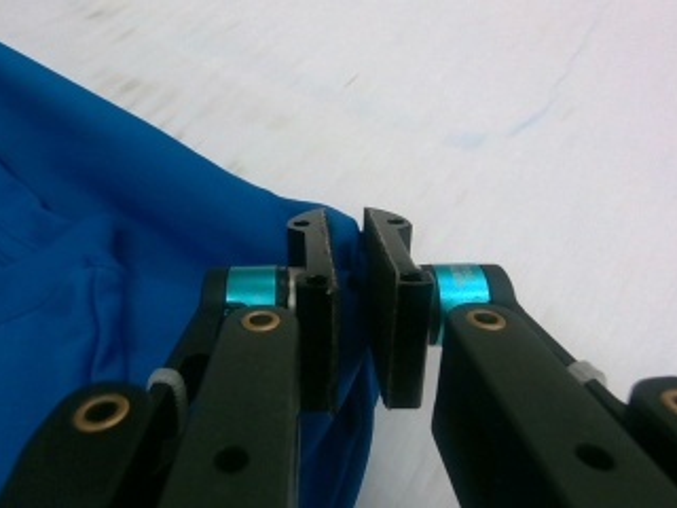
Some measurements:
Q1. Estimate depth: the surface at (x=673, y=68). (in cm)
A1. It's about 20 centimetres away.

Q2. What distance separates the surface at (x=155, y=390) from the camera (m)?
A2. The camera is 0.06 metres from the surface at (x=155, y=390).

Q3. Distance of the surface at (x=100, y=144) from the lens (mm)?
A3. It's 149 millimetres away.

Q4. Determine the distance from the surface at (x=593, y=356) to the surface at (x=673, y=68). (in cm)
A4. roughly 14 centimetres

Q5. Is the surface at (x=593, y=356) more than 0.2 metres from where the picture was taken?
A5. No.

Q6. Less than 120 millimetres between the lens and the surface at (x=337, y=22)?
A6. No.

